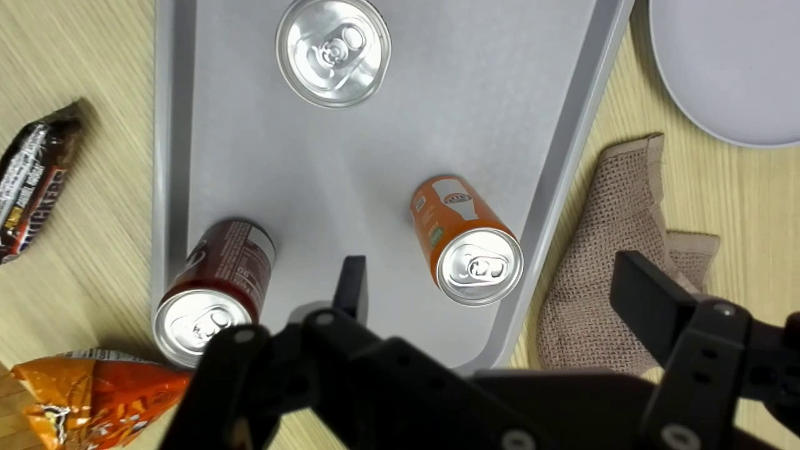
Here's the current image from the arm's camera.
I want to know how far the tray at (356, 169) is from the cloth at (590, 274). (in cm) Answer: 20.7 cm.
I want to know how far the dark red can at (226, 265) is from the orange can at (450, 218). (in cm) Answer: 14.0 cm.
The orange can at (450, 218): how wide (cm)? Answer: 5.4 cm.
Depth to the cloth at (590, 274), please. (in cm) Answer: 37.0 cm.
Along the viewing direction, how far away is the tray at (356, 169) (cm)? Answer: 34.7 cm.
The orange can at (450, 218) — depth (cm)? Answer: 28.3 cm.
